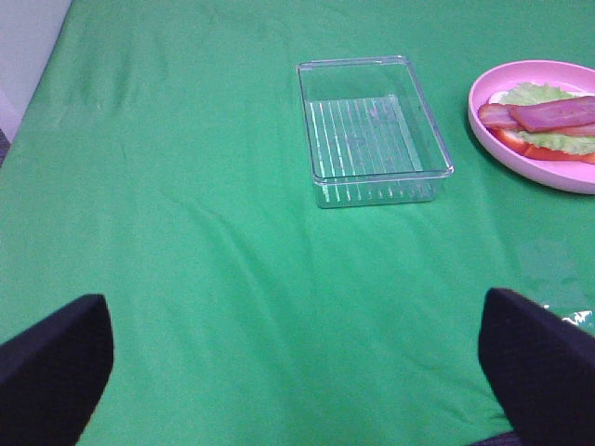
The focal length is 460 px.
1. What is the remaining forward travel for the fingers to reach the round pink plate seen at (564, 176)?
32.3 cm
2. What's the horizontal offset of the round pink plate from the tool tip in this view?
Right by 26.5 cm
